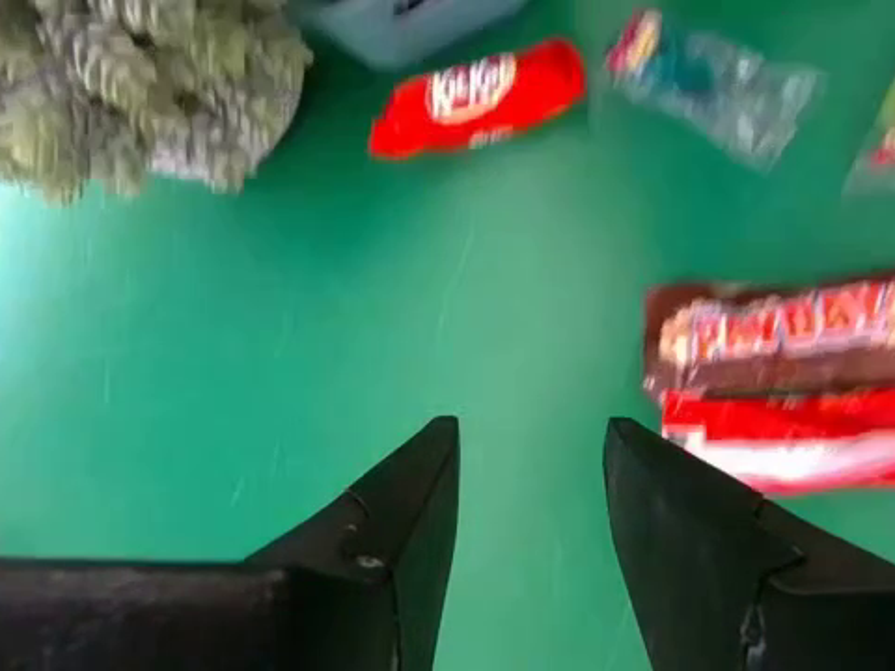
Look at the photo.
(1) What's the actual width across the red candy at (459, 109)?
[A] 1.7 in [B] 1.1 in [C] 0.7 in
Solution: [B] 1.1 in
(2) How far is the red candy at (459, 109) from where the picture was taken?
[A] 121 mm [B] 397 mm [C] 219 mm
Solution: [C] 219 mm
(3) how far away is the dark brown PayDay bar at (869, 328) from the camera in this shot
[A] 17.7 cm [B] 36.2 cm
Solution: [A] 17.7 cm
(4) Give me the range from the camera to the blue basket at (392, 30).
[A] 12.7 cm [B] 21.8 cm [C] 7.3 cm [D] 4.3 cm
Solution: [B] 21.8 cm
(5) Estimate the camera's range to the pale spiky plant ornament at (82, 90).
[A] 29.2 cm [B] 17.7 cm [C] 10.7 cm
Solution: [B] 17.7 cm
